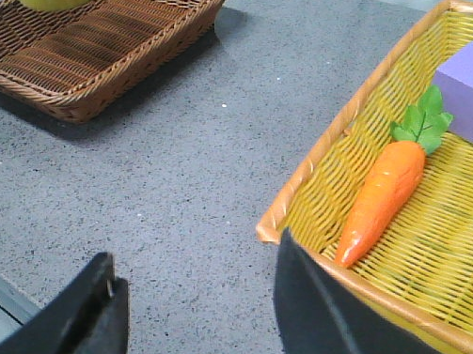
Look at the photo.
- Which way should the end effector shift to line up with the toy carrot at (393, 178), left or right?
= right
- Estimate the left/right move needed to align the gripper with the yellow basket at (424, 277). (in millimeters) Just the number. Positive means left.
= -172
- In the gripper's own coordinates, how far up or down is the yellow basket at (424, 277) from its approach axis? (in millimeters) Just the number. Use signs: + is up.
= -137
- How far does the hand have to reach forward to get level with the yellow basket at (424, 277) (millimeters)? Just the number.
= 199
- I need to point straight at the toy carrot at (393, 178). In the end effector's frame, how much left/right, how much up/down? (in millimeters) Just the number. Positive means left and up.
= (-162, -79)
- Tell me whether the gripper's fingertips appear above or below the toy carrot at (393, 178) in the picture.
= Below.
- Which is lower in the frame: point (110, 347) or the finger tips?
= Point (110, 347).
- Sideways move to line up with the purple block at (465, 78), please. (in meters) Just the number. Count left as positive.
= -0.241
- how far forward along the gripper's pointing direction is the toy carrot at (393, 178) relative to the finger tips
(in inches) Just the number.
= 9.9
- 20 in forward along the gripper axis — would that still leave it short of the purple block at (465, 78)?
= Nope.
